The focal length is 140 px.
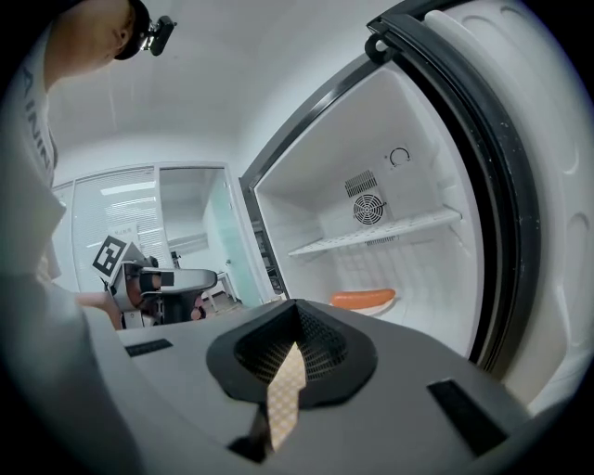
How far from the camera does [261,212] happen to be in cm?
32.3

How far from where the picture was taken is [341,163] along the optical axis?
29.4 cm

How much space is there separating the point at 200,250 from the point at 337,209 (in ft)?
11.155

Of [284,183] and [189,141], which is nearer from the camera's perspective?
[284,183]

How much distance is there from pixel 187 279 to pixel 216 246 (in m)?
2.797

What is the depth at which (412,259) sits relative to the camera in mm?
269

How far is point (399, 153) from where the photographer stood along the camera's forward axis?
233mm

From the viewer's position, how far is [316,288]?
37.0cm

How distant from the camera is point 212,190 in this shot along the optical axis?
1.945 meters

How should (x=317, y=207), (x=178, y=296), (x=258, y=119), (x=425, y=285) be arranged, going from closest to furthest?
(x=178, y=296) → (x=425, y=285) → (x=317, y=207) → (x=258, y=119)

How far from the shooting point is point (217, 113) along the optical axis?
149.2cm

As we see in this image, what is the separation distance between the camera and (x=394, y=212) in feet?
0.905

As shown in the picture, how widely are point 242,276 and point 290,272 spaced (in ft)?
5.826

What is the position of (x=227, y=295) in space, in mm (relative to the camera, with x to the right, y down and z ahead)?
(-1883, 1602, 3349)

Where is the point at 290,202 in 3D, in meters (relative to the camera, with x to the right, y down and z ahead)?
(-0.021, -0.088, 0.374)

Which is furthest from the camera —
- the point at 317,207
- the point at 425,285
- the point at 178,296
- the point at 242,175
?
the point at 242,175

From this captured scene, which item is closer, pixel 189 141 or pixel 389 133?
pixel 389 133

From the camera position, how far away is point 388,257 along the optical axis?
312mm

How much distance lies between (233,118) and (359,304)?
8.174 ft

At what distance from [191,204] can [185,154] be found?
1069mm

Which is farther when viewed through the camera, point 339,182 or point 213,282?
point 339,182

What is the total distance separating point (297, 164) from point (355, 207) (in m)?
0.183

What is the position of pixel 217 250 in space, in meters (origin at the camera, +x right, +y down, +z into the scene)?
(-1.597, 0.309, 2.543)
